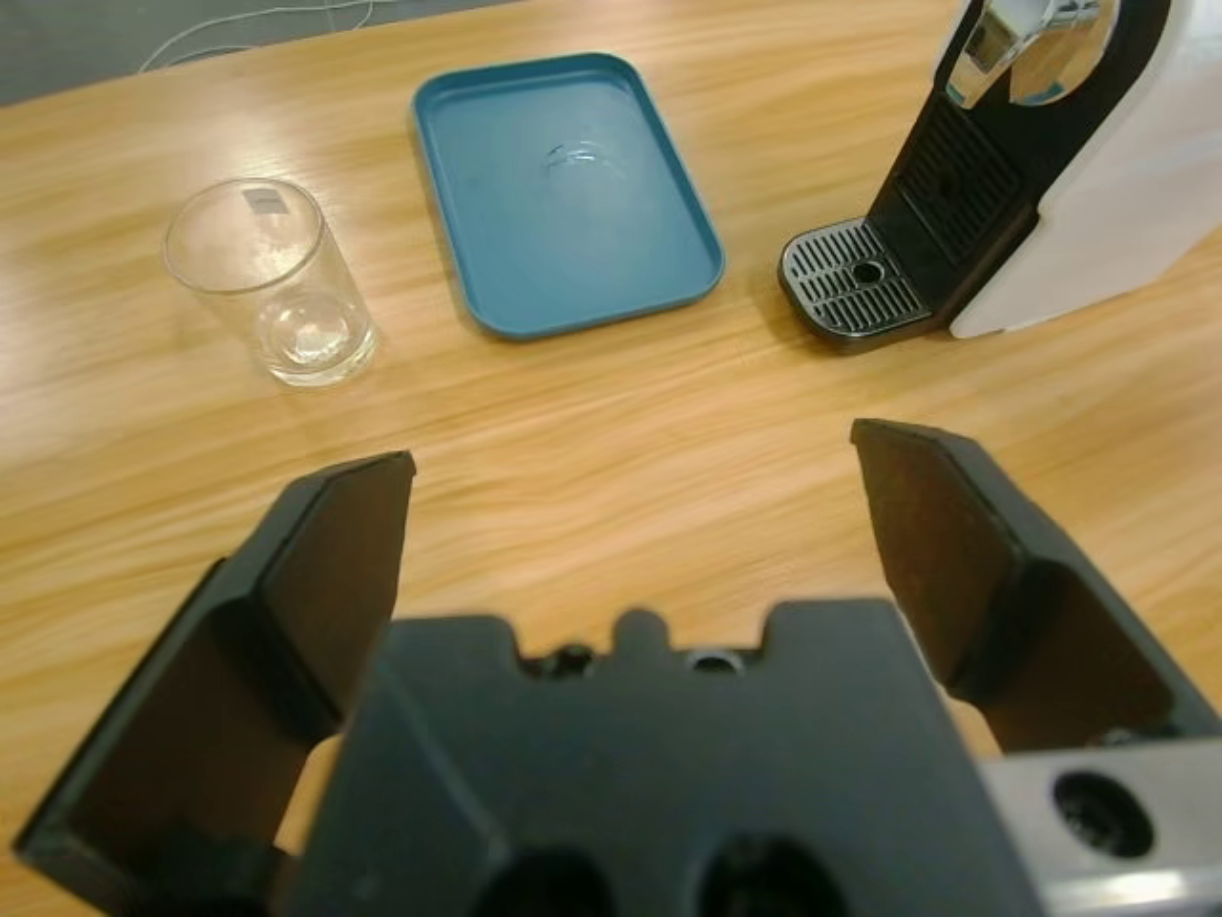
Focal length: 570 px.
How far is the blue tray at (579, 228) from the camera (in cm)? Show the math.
Real size ≈ 16.9 cm
Opposite edges: (446, 223), (677, 157)
Size in pixels = √((677 - 446)² + (223 - 157)²) = 240 px
Depth = focal length × real size / size in pixels = 570 × 16.9 / 240 = 40.1 cm
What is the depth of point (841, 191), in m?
0.411
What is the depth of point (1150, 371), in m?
0.371
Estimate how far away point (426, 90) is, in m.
0.404
